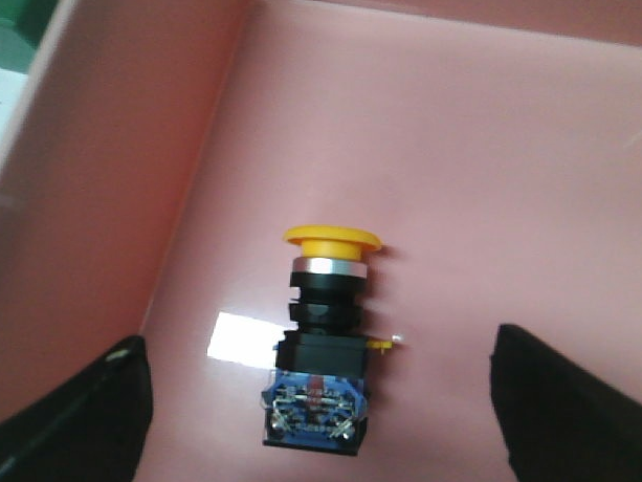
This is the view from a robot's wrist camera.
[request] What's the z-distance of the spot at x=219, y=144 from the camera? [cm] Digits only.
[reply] 23.7
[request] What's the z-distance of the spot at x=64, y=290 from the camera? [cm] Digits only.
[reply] 16.7
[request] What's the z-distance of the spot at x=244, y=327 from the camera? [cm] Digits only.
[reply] 21.8
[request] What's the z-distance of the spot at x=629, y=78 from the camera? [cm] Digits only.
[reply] 22.9
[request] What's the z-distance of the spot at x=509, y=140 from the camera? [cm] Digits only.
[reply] 22.7
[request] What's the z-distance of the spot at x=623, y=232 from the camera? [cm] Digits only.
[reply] 21.3
